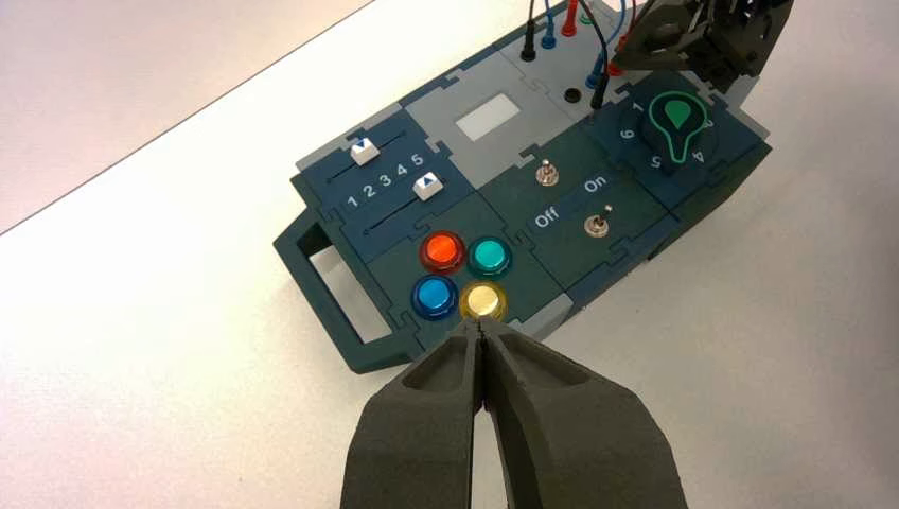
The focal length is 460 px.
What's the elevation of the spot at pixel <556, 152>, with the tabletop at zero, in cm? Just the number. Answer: 8.5
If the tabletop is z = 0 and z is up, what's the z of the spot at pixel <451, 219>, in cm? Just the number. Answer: 8.6
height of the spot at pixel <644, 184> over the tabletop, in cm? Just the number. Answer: 8.6
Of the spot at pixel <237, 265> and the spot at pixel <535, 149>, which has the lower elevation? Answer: spot at pixel <237, 265>
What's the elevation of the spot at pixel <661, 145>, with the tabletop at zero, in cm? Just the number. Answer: 9.9
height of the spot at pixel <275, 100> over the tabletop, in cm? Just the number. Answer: 0.0
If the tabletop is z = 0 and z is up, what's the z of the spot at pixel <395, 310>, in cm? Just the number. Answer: 8.7
